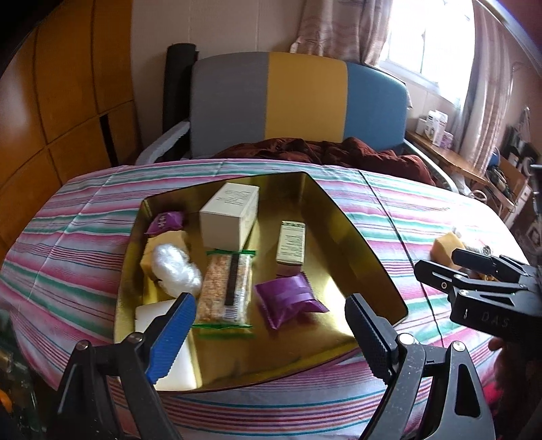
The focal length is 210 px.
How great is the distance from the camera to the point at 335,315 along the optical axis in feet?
0.71

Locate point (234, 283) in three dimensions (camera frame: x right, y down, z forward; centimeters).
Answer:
(-3.6, 4.9, 21.3)

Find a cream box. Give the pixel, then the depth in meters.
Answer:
[228,216], 0.228 meters

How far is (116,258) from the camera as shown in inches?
10.23

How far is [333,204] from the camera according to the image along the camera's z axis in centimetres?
27.9

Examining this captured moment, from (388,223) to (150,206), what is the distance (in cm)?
41.1

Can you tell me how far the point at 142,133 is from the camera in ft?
3.62

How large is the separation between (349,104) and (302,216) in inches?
32.56

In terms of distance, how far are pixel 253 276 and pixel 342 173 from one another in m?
0.35

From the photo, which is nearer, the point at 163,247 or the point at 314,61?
the point at 163,247

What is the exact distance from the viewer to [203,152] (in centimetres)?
95.2

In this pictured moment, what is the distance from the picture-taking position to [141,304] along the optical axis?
0.20 meters

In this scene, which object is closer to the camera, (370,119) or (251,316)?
(251,316)

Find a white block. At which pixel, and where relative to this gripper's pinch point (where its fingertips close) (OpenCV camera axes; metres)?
[183,370], offset (-0.077, 0.086, 0.017)

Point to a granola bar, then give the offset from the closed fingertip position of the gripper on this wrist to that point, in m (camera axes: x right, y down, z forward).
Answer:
(225, 287), offset (-0.045, 0.018, 0.079)

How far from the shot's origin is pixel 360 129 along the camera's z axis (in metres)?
0.86

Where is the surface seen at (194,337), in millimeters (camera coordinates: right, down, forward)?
(-78, 106, 191)

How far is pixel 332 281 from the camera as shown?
0.817 feet

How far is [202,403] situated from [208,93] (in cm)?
108.1

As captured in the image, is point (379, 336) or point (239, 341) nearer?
point (379, 336)

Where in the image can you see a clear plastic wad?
(174, 270)

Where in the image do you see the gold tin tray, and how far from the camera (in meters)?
[333, 237], 0.299 meters

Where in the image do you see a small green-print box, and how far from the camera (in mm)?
(291,245), 245 mm
